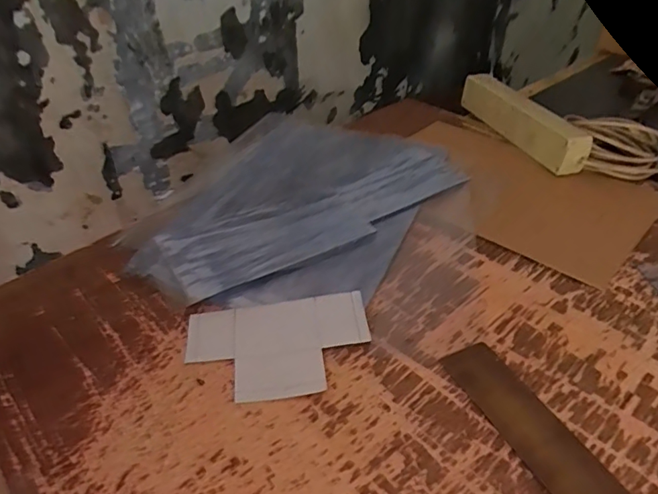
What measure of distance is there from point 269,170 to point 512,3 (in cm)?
134.6

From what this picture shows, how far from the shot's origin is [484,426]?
0.40 m

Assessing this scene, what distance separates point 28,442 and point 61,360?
3.27 inches

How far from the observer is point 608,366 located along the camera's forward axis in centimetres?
44.6

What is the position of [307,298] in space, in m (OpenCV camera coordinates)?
(-0.022, 0.051, 0.491)

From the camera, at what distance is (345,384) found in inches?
16.81

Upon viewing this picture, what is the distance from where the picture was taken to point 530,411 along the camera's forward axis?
40.7 cm

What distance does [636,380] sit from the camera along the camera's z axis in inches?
17.09

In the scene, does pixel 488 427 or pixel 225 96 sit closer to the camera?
pixel 488 427

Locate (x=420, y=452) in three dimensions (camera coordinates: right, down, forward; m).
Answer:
(0.068, 0.155, 0.380)

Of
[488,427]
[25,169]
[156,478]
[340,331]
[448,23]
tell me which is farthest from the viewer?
[448,23]

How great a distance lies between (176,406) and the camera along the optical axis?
0.41 m

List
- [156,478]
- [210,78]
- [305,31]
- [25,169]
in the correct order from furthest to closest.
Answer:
[305,31], [210,78], [25,169], [156,478]

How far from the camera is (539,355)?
454 millimetres

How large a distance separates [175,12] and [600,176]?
28.29 inches

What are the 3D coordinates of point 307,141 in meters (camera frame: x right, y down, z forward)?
(-0.033, -0.156, 0.731)

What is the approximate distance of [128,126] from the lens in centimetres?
91.8

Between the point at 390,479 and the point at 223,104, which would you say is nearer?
the point at 390,479

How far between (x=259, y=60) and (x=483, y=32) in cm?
84.1

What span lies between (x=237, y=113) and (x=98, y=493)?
853mm

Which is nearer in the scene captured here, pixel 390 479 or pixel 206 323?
pixel 390 479

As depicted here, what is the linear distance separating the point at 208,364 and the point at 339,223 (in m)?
0.23

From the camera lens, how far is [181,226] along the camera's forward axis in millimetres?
573
